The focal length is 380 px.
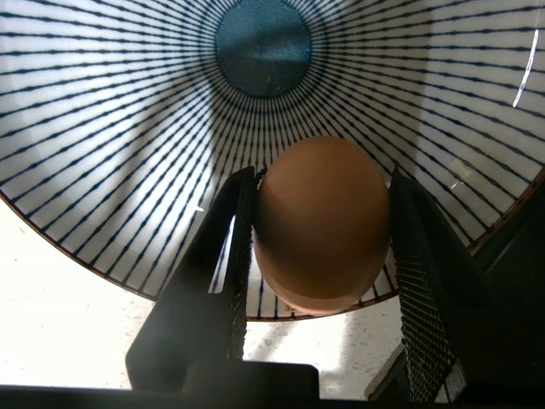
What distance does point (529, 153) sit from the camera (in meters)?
0.111

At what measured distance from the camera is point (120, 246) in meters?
0.133

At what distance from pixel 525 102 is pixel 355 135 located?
0.051 meters

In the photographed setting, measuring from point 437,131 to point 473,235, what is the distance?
0.036m

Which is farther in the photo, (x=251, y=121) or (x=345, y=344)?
(x=345, y=344)

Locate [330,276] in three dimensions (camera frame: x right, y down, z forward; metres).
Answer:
(0.016, 0.019, 0.103)

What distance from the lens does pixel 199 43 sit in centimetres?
12.1

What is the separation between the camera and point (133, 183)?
132mm

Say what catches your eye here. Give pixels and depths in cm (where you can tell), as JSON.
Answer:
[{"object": "striped plate", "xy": [81, 106], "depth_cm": 12.1}, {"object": "egg", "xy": [323, 219]}]

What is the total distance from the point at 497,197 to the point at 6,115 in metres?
0.150

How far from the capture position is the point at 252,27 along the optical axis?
11.8cm

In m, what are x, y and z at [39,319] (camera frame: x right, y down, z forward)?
(-0.114, 0.056, 0.190)

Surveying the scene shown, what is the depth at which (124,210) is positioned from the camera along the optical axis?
132mm

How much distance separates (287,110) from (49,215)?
3.31 inches

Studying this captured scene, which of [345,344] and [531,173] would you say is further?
[345,344]

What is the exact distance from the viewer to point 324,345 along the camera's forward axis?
18.8 centimetres

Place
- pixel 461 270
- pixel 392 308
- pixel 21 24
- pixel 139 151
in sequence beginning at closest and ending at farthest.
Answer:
1. pixel 461 270
2. pixel 21 24
3. pixel 139 151
4. pixel 392 308

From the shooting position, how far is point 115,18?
11.3 centimetres
